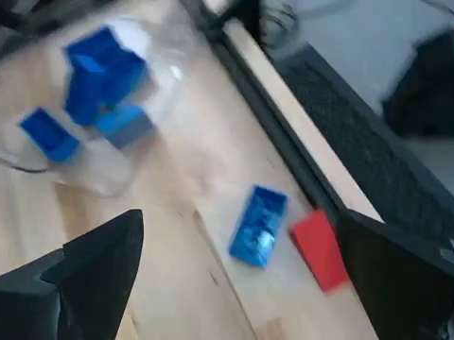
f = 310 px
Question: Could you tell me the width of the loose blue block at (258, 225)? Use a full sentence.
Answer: The loose blue block at (258, 225) has a width of 1.3 in.

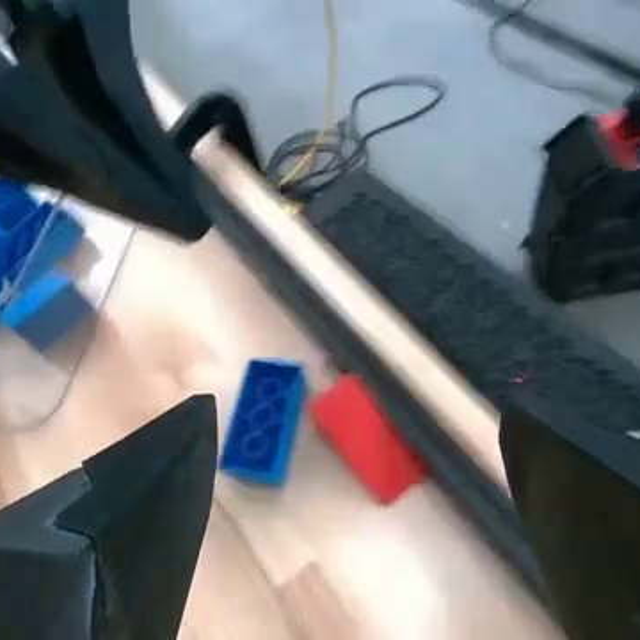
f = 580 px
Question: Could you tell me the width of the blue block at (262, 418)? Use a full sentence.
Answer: The blue block at (262, 418) has a width of 1.4 in.

